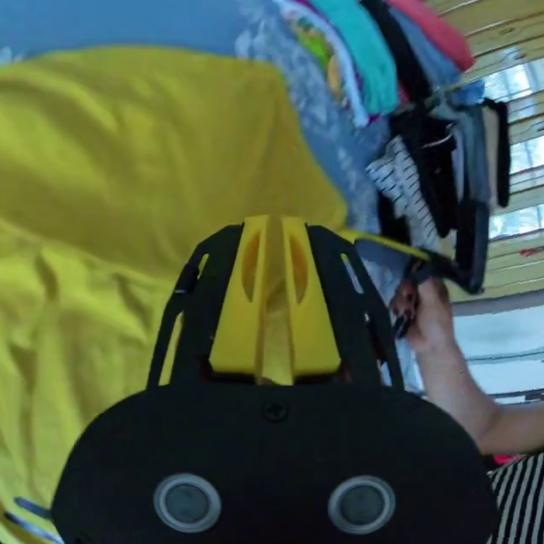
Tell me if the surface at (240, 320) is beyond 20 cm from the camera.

nope

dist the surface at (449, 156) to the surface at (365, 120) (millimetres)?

Approximately 448 mm.

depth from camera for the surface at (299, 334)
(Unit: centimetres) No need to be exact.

I'd say 7 cm.

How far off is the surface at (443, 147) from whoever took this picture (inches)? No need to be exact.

Maybe 24 in.

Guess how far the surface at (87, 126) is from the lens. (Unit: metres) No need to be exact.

Approximately 0.12 m.

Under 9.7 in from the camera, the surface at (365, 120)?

nope

